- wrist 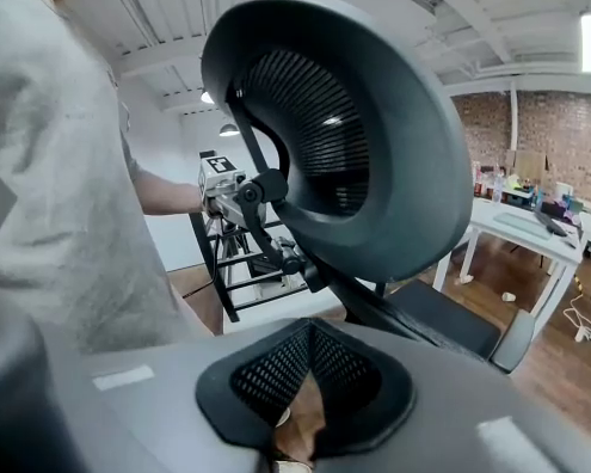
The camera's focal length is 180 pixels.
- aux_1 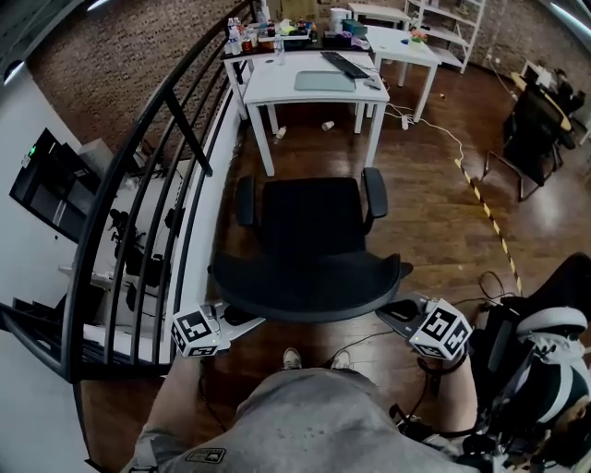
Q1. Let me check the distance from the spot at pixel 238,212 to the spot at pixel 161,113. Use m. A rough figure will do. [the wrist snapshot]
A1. 4.8 metres

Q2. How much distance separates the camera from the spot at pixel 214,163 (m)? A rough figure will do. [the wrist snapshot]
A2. 0.4 metres

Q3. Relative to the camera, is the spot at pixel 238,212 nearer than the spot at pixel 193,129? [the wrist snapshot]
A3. Yes

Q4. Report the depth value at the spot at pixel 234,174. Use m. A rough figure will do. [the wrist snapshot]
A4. 0.4 metres

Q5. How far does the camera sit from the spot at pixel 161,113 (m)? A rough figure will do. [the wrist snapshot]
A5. 3.1 metres

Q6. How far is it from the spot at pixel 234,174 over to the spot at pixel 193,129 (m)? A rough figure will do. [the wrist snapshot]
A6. 6.0 metres

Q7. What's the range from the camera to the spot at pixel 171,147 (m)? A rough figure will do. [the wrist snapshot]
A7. 4.0 metres

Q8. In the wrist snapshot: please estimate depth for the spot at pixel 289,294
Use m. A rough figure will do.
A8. 1.4 metres

